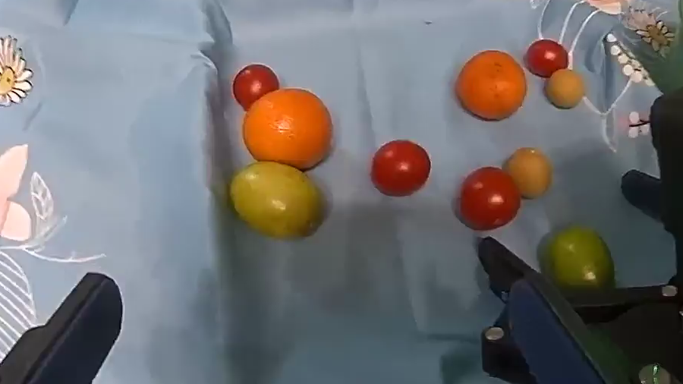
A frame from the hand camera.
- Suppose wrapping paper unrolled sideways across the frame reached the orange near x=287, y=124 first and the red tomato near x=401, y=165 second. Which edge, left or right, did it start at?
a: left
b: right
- a: left
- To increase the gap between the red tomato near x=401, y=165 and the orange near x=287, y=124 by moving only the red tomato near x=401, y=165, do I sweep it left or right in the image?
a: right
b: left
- a: right
